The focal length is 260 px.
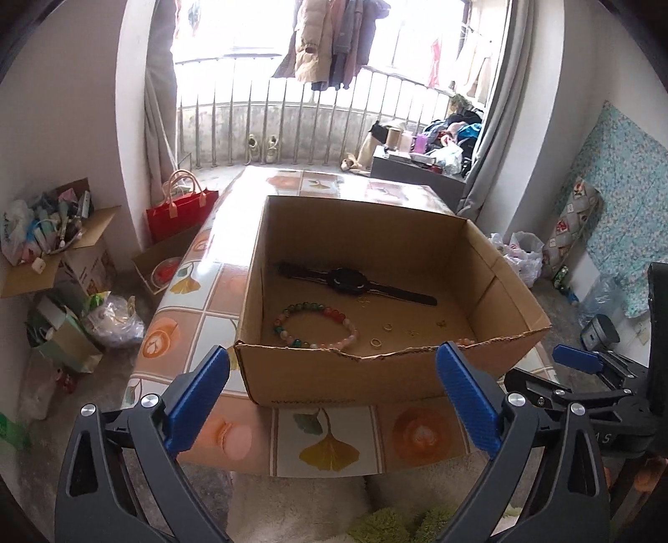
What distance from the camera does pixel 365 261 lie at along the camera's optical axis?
0.402 meters

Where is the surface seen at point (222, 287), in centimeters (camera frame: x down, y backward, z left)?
(1.5, -31.9, 14.2)

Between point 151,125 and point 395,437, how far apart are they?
1.216m

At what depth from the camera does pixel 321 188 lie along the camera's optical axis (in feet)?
2.025

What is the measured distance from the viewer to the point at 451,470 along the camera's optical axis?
7.41 inches

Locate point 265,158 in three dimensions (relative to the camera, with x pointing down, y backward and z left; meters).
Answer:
(-0.993, -1.960, 0.544)

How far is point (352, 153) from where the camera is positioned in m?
2.162

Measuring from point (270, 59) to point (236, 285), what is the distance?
6.468 ft

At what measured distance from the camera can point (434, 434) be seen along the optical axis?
0.213 metres

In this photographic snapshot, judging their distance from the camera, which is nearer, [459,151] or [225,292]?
[225,292]

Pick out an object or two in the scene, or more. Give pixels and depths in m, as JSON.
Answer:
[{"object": "cardboard box", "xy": [317, 388], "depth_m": 0.188}]

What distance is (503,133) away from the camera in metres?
1.177

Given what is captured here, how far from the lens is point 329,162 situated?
2167mm

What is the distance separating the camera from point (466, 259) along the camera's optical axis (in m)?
0.378

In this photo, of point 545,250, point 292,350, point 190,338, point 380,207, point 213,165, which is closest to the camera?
point 292,350

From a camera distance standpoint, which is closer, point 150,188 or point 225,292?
point 225,292

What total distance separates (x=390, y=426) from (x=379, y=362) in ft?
0.357

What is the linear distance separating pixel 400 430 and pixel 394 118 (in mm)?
2445
